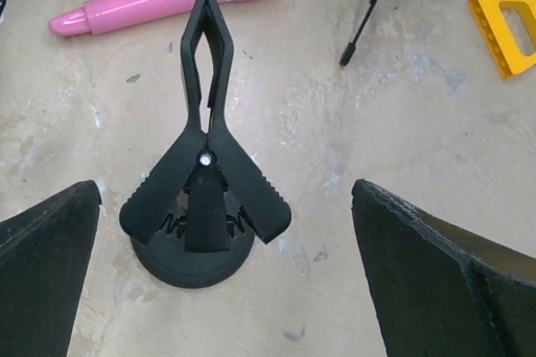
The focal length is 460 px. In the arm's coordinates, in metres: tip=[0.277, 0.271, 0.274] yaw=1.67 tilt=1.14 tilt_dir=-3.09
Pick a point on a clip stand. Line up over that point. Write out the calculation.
Clip stand: at (205, 194)
Spot straight below the gripper: (222, 216)
Offset right in the image ~ -0.007 m
Offset up in the image ~ 0.005 m
Image right, in the arm's axes = (cos(yaw), sin(yaw)) = (cos(1.67), sin(1.67)) = (-0.099, 0.995)
Image up, in the arm's axes = (-sin(yaw), cos(yaw)) = (-0.995, -0.099)
Move = offset right * image right + offset up * image up = -0.007 * (-0.099, 0.995) + 0.005 * (-0.995, -0.099) = (-0.004, -0.007) m
New position = tip + move = (0.277, 0.271) + (-0.004, -0.007) = (0.273, 0.264) m
Length of the move = sqrt((-0.004)**2 + (-0.007)**2) = 0.008 m
Lined up to begin with (within 0.02 m)? 0.008 < 0.02, so yes
